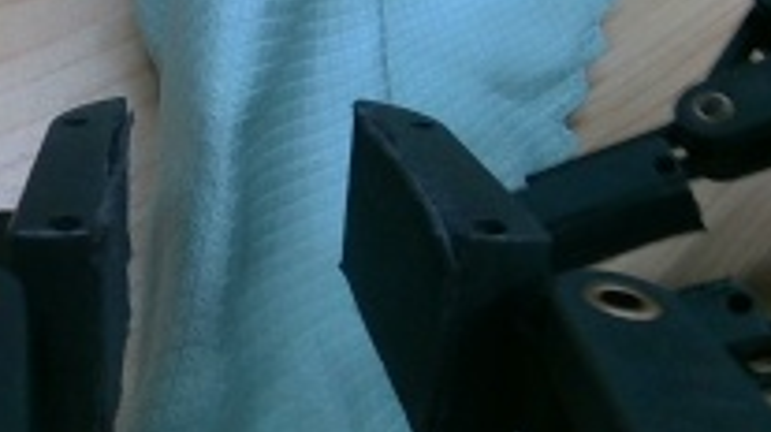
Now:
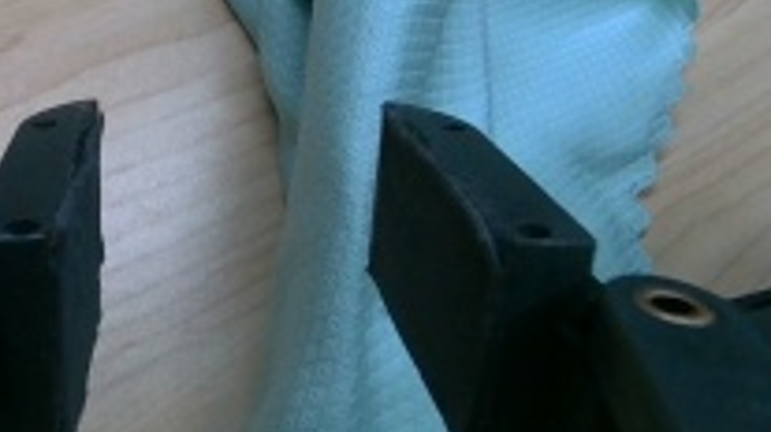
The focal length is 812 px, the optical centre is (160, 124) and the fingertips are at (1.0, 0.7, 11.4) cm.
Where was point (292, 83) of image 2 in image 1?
[161, 27]
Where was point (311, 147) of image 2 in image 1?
[174, 94]
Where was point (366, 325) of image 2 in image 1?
[235, 299]
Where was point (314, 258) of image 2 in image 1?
[180, 223]
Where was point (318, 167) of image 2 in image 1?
[180, 117]
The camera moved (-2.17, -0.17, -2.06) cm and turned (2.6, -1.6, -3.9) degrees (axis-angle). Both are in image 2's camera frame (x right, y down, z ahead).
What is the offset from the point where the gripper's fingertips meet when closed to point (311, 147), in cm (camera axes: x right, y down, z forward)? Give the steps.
In image 1: (174, 94)
Lens distortion: small
Without the rotation = (174, 94) rotated by (-2.6, 1.6, 3.9) degrees = (197, 133)
Disparity in x = 197 - 311 = -114 px
Pixels from centre = 197 - 160 = 37 px
Depth = (focal length * move right - pixels from centre * move ahead) / disparity = (812 * (-2.17) - 37 * (-2.06)) / (-114) = (-1762.04 - (-76.22)) / (-114) = -1685.82 / (-114) = 14.8 cm
Right of the camera = (x - centre x) * depth / focal length = (311 - 160) * 14.8 / 812 = 2.8 cm
Down from the camera = (y - centre y) * depth / focal length = (147 - 124) * 14.8 / 812 = 0.4 cm
Offset = (right, down, depth) - fingertips = (2.8, 0.4, 14.8) - (1.0, 0.7, 11.4) = (1.8, -0.3, 3.4) cm
Between the fingers? no
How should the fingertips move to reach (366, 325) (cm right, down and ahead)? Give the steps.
In image 1: (235, 299)
Lens distortion: small
Without the rotation = (235, 299) rotated by (-2.6, 1.6, 3.9) degrees = (245, 344)
Disparity in x = 245 - 366 = -121 px
Pixels from centre = 245 - 160 = 85 px
Depth = (focal length * move right - pixels from centre * move ahead) / disparity = (812 * (-2.17) - 85 * (-2.06)) / (-121) = (-1762.04 - (-175.1)) / (-121) = -1586.94 / (-121) = 13.1 cm
Right of the camera = (x - centre x) * depth / focal length = (366 - 160) * 13.1 / 812 = 3.3 cm
Down from the camera = (y - centre y) * depth / focal length = (325 - 124) * 13.1 / 812 = 3.2 cm
Offset = (right, down, depth) - fingertips = (3.3, 3.2, 13.1) - (1.0, 0.7, 11.4) = (2.3, 2.5, 1.7) cm
Between the fingers? no
